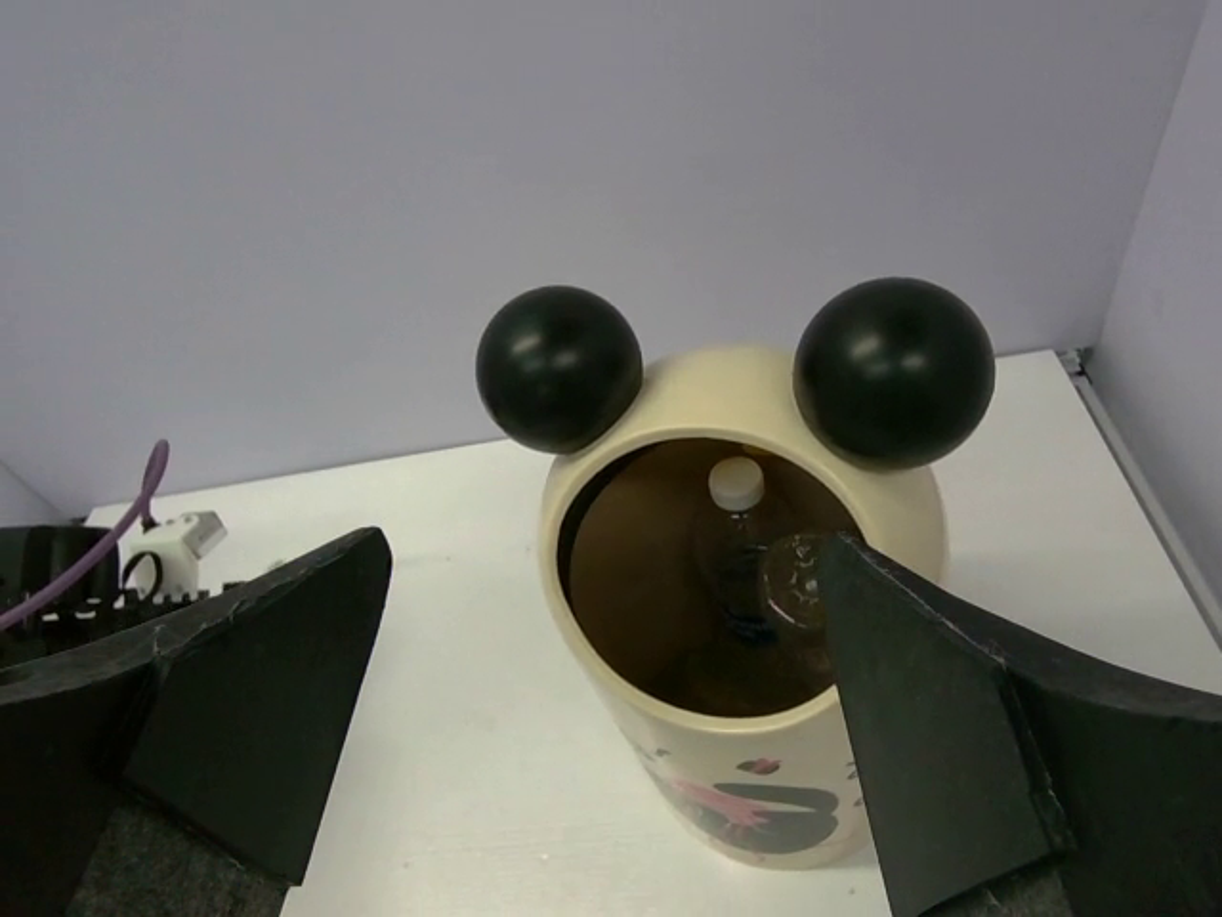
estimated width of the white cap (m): 0.030
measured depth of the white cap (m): 0.425
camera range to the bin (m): 0.347
